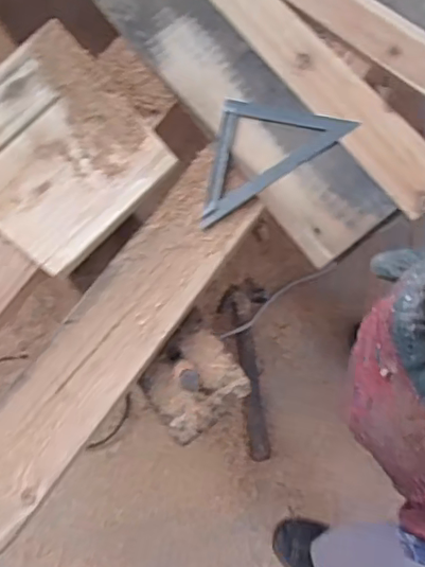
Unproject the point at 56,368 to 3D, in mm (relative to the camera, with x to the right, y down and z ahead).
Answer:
(-218, 116, 884)

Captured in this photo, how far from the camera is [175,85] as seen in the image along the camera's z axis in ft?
3.13

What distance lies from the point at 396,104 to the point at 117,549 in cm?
121.9

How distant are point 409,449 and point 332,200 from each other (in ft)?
2.14

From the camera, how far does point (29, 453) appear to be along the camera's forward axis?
875 millimetres

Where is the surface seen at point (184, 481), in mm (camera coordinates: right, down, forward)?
(-58, 424, 1382)

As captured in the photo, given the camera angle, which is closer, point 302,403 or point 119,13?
point 119,13

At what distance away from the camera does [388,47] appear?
94.0 cm

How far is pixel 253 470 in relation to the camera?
1.38 meters

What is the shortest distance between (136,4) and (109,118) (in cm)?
20.6

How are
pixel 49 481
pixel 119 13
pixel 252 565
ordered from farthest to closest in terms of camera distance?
pixel 252 565 → pixel 119 13 → pixel 49 481

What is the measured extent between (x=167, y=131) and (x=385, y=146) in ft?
1.12

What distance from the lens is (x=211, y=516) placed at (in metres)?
1.37

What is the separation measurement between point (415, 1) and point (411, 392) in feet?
2.86

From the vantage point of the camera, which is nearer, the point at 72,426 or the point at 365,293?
the point at 72,426

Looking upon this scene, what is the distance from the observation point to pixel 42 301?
4.590ft

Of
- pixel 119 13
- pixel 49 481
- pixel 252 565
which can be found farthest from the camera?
pixel 252 565

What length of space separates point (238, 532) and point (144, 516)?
20.4 cm

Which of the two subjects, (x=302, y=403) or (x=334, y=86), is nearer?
(x=334, y=86)

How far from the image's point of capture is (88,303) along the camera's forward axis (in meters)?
0.91

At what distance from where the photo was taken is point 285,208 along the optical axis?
2.983ft

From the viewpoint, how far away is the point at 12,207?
0.92 meters

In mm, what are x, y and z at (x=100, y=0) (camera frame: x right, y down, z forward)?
(-189, -475, 991)
